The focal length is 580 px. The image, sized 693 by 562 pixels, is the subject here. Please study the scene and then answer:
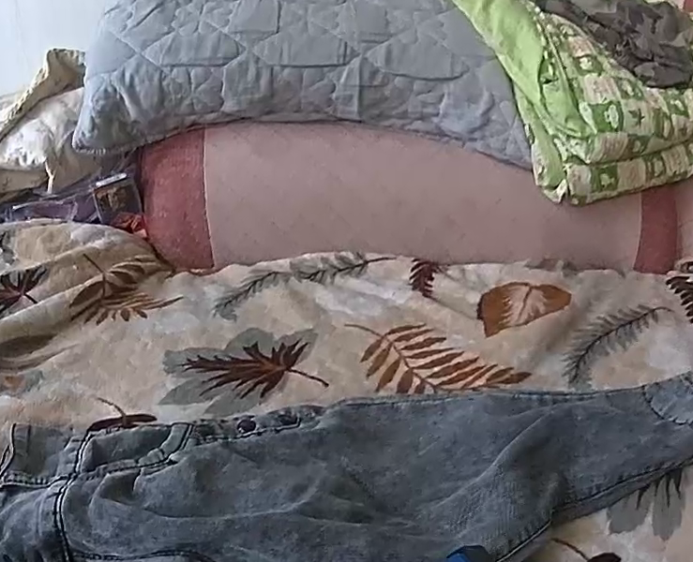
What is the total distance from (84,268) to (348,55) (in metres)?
0.423

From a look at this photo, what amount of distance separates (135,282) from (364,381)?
0.332m

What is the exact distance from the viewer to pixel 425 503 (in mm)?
385

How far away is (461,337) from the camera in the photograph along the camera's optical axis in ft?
1.936

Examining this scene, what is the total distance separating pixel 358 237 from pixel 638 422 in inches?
17.06

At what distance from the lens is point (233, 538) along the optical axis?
300mm

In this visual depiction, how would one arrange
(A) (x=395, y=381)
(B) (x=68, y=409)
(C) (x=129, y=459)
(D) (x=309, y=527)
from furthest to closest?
(A) (x=395, y=381) > (B) (x=68, y=409) > (C) (x=129, y=459) > (D) (x=309, y=527)

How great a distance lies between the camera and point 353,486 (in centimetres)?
38.5

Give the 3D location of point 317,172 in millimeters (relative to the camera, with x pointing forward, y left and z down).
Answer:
(737, 33, -140)

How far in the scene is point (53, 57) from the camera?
0.766 meters

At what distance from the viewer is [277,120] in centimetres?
73.7

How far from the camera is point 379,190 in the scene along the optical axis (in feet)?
2.442

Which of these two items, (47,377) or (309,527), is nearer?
(309,527)

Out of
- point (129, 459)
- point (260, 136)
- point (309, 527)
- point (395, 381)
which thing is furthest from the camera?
point (260, 136)

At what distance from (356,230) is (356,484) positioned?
42.0cm

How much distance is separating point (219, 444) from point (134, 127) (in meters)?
0.486

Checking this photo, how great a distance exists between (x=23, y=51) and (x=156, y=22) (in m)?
0.385

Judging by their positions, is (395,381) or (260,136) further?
(260,136)

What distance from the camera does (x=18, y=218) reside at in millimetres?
711

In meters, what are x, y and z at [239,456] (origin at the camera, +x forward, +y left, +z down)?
(0.380, 0.072, 0.121)

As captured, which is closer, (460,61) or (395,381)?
(395,381)

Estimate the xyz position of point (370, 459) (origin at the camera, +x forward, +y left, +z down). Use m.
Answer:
(0.426, -0.022, 0.134)

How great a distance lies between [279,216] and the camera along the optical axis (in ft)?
2.439
